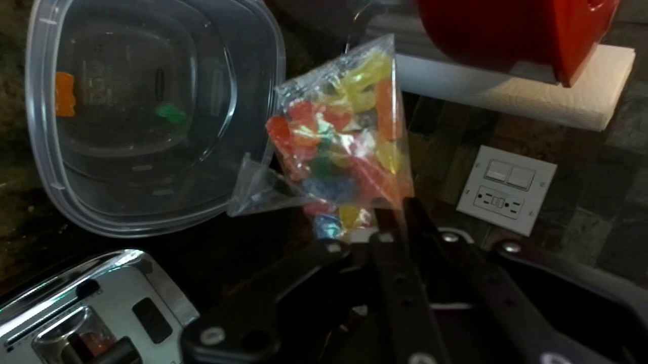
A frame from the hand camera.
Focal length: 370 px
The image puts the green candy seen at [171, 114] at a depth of 311 mm.
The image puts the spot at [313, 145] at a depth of 179 mm.
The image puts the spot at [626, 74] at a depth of 334 mm.
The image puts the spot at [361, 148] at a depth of 171 mm.
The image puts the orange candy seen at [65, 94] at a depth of 247 mm.
